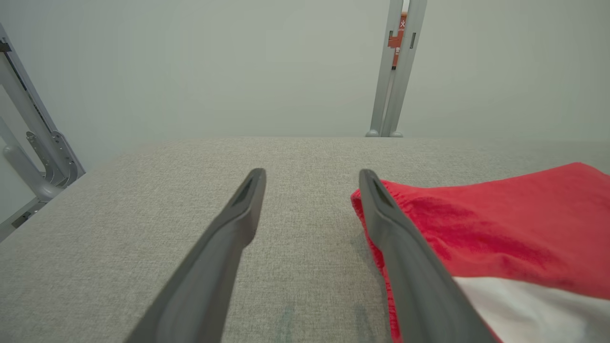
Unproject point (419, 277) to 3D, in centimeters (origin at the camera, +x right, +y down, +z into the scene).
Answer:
(3.1, 3.1, 6.2)

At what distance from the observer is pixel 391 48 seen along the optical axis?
1.859 ft

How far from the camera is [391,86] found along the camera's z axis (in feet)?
2.031

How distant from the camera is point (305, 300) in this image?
16.3 cm

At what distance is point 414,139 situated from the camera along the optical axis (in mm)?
375

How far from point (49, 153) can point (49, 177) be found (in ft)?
0.332

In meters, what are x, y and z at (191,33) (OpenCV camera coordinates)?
(-0.275, -0.318, 0.558)

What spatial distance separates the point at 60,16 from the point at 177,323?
844 millimetres

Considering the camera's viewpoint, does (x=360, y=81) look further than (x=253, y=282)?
Yes

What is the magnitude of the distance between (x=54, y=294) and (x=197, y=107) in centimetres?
57.1

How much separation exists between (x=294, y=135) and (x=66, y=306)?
0.595m

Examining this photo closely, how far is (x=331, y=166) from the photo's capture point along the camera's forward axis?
0.299m

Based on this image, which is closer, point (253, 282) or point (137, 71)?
point (253, 282)

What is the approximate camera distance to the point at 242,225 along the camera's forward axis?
0.079 m

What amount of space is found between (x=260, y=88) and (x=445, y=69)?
48.0 cm

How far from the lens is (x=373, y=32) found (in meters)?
0.549

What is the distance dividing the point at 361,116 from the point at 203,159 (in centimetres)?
48.0

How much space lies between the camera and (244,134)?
706mm

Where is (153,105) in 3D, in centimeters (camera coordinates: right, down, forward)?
(-43.4, -16.7, 66.0)

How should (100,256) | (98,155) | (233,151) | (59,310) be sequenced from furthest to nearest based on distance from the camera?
(98,155) → (233,151) → (100,256) → (59,310)

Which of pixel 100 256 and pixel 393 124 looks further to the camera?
pixel 393 124

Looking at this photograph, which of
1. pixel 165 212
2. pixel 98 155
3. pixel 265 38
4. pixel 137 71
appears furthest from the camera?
pixel 98 155

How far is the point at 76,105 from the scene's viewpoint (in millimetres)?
661
